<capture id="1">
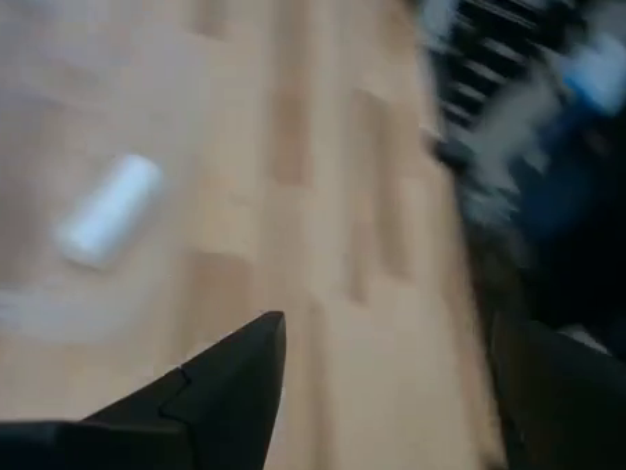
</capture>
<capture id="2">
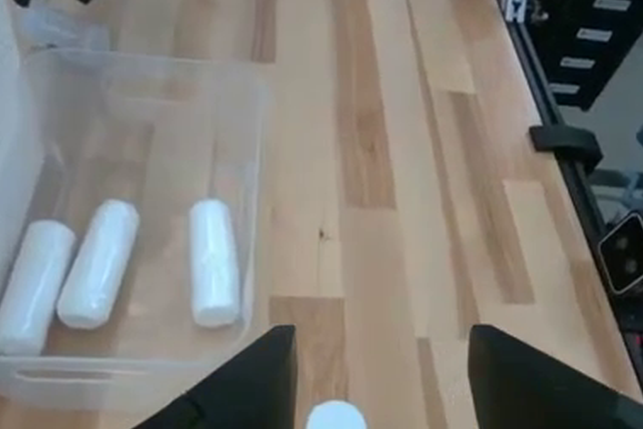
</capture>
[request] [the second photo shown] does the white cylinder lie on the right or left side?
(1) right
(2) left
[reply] (2)
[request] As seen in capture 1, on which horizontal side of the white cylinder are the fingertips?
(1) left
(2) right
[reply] (2)
